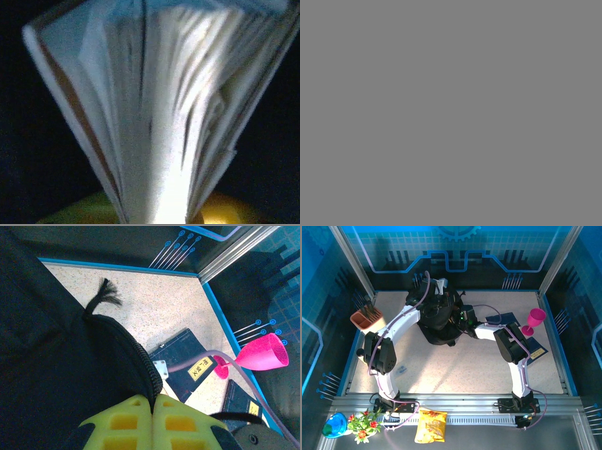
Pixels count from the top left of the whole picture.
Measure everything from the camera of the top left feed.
[request] Checking: how far is the point at (x=94, y=208) from my camera right now?
[reply] Around 2.9 inches.
[request] Distance of the point at (x=162, y=129) relative to the point at (x=169, y=139)?
[reply] Around 0.1 inches.
[request] Camera-to-point at (x=162, y=129) range?
[reply] Around 2.5 inches.
[request] Give the depth of the point at (x=178, y=219) relative to the camera.
[reply] Around 2.6 inches.
[request] What distance separates the point at (x=259, y=217) from the camera?
[reply] Around 2.6 inches.
[request] Length of the straight line joining the point at (x=178, y=219) and the point at (x=94, y=208)?
[reply] Around 1.0 inches.
[request] The point at (x=259, y=217) is how far from the point at (x=181, y=207)?
[reply] Around 0.8 inches.
